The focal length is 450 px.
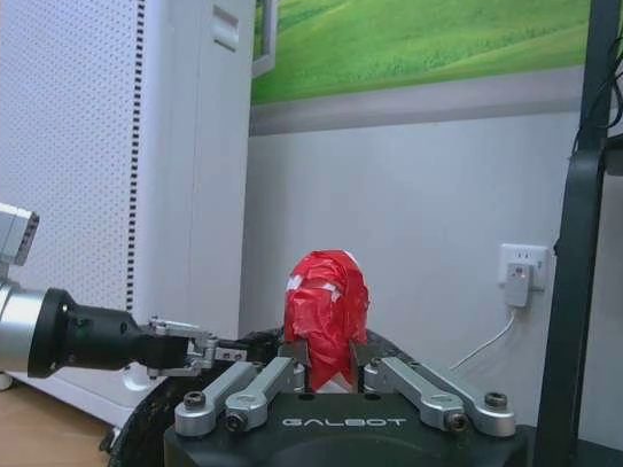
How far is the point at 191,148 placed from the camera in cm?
86.0

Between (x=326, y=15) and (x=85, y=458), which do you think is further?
(x=326, y=15)

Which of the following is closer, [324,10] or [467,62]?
[467,62]

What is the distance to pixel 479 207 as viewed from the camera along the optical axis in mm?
929

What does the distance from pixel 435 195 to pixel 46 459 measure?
91.3 centimetres

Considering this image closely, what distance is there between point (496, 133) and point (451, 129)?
0.301 feet

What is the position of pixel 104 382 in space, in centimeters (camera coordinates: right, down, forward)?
(-38.6, 27.9, 82.0)

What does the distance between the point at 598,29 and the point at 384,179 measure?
0.473 m

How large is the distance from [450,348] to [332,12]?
84.6 centimetres

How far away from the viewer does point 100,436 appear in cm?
86.9

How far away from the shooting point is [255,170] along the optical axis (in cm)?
124.6

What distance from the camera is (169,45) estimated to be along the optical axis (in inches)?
31.52

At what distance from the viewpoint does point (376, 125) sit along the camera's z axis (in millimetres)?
1054

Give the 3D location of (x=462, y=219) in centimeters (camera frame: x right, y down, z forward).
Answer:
(31.8, -2.9, 94.6)

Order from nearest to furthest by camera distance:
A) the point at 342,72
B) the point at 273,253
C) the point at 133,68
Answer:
the point at 133,68, the point at 342,72, the point at 273,253

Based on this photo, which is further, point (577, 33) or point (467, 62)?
point (467, 62)

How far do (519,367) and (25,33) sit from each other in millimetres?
1253

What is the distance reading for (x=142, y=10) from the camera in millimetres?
782

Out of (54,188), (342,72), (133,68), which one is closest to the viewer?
(133,68)

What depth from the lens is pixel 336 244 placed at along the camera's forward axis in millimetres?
1098

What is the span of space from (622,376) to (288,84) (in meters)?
0.978

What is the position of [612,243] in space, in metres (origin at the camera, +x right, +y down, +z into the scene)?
(0.541, 0.019, 0.806)

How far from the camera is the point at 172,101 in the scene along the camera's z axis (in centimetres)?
81.5
